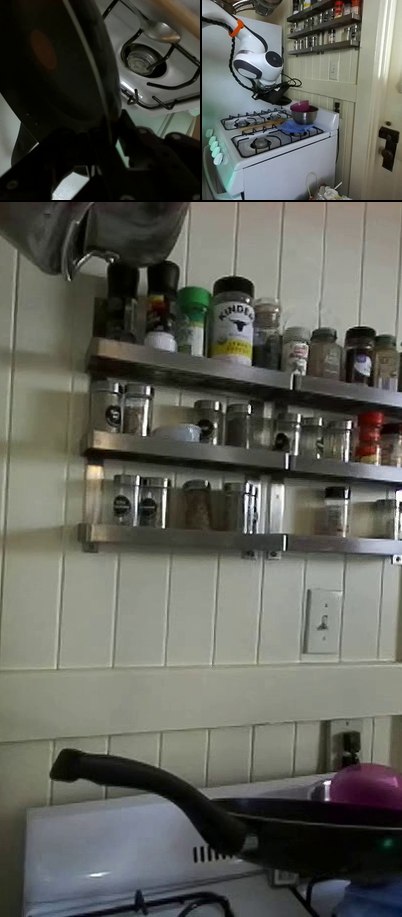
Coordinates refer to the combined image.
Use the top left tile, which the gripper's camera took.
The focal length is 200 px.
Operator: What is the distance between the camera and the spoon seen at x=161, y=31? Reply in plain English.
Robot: From where the picture was taken, the spoon seen at x=161, y=31 is about 307 millimetres away.
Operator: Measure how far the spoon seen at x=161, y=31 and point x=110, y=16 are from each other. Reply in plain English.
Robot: The spoon seen at x=161, y=31 and point x=110, y=16 sit about 92 millimetres from each other.
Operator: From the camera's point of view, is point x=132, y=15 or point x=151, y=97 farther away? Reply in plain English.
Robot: From the camera's viewpoint, the farther of point x=151, y=97 and point x=132, y=15 is point x=151, y=97.
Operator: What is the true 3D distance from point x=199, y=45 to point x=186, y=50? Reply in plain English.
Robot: As the crow flies, point x=199, y=45 to point x=186, y=50 is 23 millimetres.
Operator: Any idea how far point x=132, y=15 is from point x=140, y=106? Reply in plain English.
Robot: The vector from point x=132, y=15 to point x=140, y=106 has a length of 270 millimetres.
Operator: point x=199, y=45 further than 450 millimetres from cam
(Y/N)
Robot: N.
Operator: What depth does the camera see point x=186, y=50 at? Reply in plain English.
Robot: Looking through the camera, point x=186, y=50 is about 325 millimetres away.
